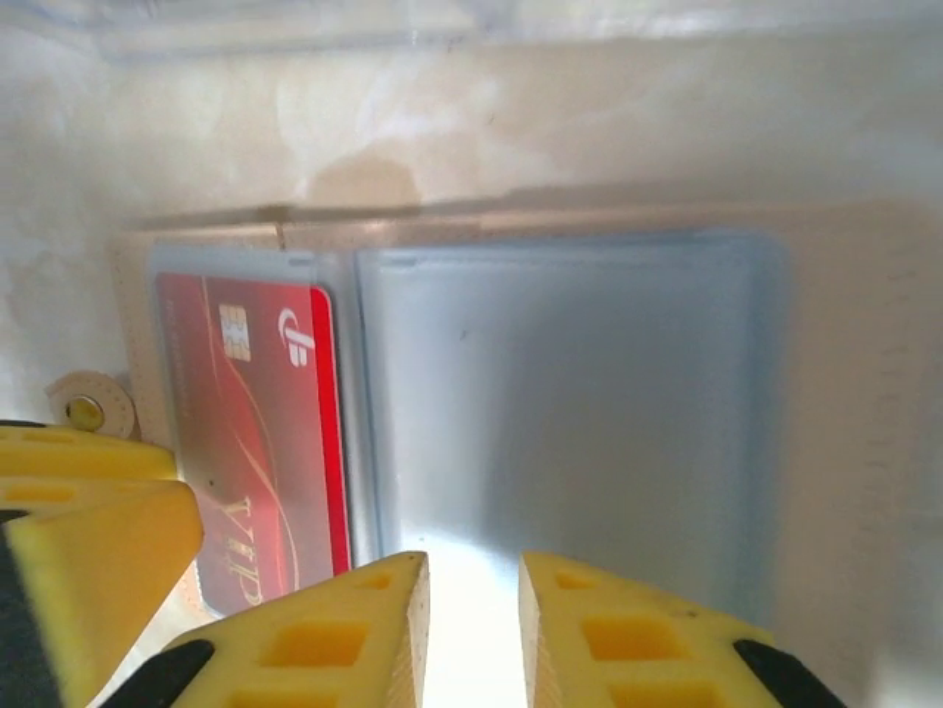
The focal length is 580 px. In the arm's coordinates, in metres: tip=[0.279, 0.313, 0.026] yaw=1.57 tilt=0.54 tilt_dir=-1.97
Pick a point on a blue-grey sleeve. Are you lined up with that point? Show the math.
Blue-grey sleeve: pixel (566, 398)
Spot straight below the gripper: (498, 554)
Gap right in the picture ≈ 0.011 m
Gap up in the picture ≈ 0.030 m
Picture right, in the arm's axes = (cos(yaw), sin(yaw)) = (cos(1.57), sin(1.57)) = (0.001, 1.000)
Picture up, in the arm's axes = (-sin(yaw), cos(yaw)) = (-1.000, 0.001)
Move = gap right × picture right + gap up × picture up = 0.011 × (0.001, 1.000) + 0.030 × (-1.000, 0.001) = (-0.030, 0.011) m
New position = tip + move = (0.279, 0.313) + (-0.030, 0.011) = (0.249, 0.324) m
Length of the move = √((-0.030)² + 0.011²) = 0.032 m
Lined up (within 0.02 m)? 0.032 ≥ 0.02, so no
